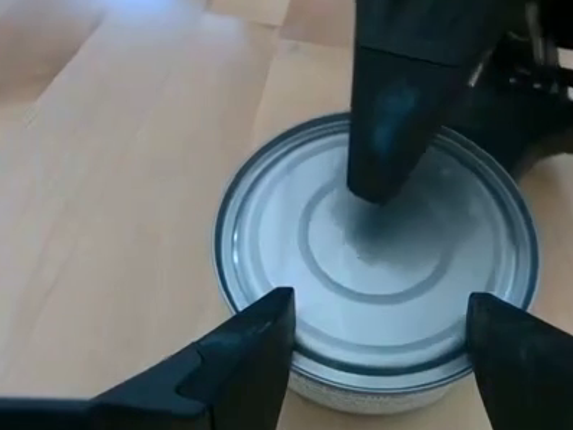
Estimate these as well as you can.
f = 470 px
Query: How far does the camera sit from the short round tin at (375, 263)?
a: 2.6 centimetres b: 6.8 centimetres c: 11.1 centimetres d: 4.2 centimetres
Result: c
Query: Which is further into the scene, the spot at pixel (537, 378) or the spot at pixel (299, 352)?
a: the spot at pixel (299, 352) b: the spot at pixel (537, 378)
Result: a
Query: Guess how far the spot at pixel (326, 137) is from the lens.
a: 27.0 centimetres b: 13.3 centimetres
Result: b
Query: How far does the camera sit from the spot at pixel (412, 380)?
a: 9.4 centimetres b: 16.9 centimetres
Result: a
Query: Say how far the short round tin at (375, 263) is from the spot at pixel (324, 107).
a: 51.2 centimetres b: 11.1 centimetres c: 5.2 centimetres d: 23.9 centimetres
Result: b
Query: how far away is the spot at pixel (360, 41) from the spot at pixel (321, 215)
a: 9.4 centimetres b: 4.4 centimetres
Result: b
Query: Say the depth of the spot at pixel (360, 41).
a: 11.3 centimetres b: 5.7 centimetres c: 2.9 centimetres d: 1.5 centimetres
Result: a
Query: Is the spot at pixel (321, 215) less than 20 centimetres away from where the picture was taken?
a: No b: Yes
Result: b
